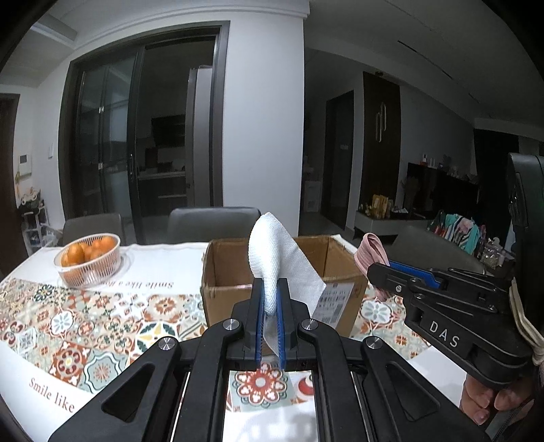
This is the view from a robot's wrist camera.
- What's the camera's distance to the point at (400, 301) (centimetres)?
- Around 41.4 centimetres.
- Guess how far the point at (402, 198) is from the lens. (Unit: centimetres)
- The camera is 257.9 centimetres from the point at (402, 198).
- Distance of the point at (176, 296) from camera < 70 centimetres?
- yes
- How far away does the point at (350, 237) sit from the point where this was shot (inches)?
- That's 106.8 inches.
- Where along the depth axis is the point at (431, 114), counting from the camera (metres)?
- Roughly 2.232 metres.
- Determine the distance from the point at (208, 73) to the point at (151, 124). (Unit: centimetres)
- 233.8 centimetres
